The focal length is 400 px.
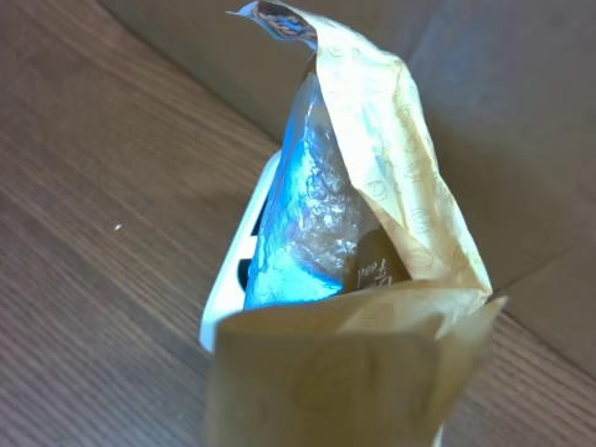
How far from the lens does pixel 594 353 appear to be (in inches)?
10.53

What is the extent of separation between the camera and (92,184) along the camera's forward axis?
29.7 cm

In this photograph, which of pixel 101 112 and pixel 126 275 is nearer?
pixel 126 275

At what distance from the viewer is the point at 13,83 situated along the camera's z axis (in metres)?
0.32

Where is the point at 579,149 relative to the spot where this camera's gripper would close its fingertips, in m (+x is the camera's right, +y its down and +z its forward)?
(0.130, -0.071, 0.091)

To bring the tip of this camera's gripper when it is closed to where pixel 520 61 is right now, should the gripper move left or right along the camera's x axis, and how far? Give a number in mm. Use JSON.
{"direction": "right", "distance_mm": 96}

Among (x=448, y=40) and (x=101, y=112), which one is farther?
(x=101, y=112)

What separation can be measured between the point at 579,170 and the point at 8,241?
1.106ft

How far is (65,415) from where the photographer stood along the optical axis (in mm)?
231

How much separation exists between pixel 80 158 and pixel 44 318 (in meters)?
0.12

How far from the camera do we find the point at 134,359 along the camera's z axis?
0.25m

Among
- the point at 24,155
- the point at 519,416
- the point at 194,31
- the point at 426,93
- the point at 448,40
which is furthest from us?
the point at 194,31

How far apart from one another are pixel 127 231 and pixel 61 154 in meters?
0.08

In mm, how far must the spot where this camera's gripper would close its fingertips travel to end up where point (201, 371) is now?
179

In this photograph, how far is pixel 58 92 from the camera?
0.33 metres

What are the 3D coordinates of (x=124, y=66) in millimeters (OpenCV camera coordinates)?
(-145, -133, 351)

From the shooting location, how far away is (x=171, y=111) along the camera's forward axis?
1.105 ft

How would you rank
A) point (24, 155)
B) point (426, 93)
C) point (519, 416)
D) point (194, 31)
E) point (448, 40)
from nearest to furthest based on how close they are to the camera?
point (448, 40) < point (426, 93) < point (519, 416) < point (24, 155) < point (194, 31)

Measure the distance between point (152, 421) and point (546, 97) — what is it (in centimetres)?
27.0

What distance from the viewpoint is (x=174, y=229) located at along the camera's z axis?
0.953 feet

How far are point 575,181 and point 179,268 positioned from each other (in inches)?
9.58

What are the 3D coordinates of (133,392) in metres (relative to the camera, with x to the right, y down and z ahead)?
(-0.094, 0.098, 0.240)

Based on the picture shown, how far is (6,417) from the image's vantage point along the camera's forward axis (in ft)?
0.74

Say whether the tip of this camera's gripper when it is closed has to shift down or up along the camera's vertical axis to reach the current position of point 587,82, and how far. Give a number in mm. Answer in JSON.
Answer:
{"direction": "up", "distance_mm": 96}

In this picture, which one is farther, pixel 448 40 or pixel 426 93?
pixel 426 93

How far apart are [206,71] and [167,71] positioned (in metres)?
0.04

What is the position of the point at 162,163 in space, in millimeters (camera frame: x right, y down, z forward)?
(-102, -46, 313)
